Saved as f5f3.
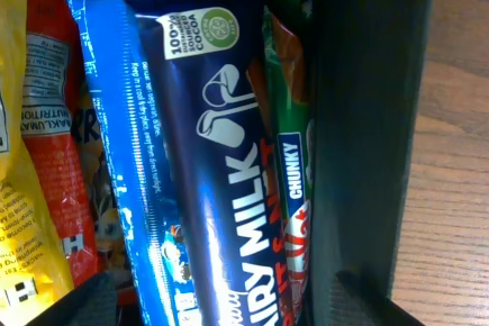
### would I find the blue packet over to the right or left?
Left.

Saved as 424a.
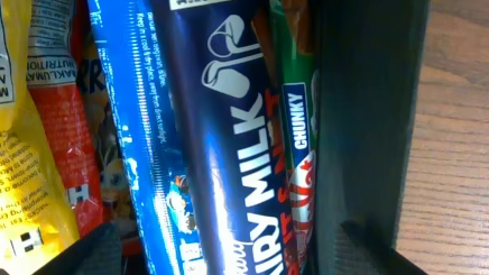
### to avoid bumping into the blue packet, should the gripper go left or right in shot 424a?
Right.

